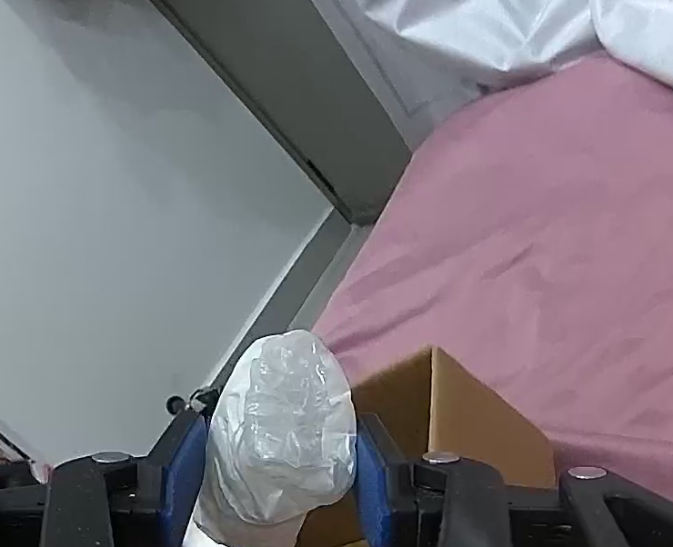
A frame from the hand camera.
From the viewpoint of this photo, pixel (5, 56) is 118 centimeters away.
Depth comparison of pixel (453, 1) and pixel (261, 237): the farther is pixel (261, 237).
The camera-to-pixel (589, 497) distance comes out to 8 centimeters.
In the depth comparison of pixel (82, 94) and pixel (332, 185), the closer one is pixel (82, 94).
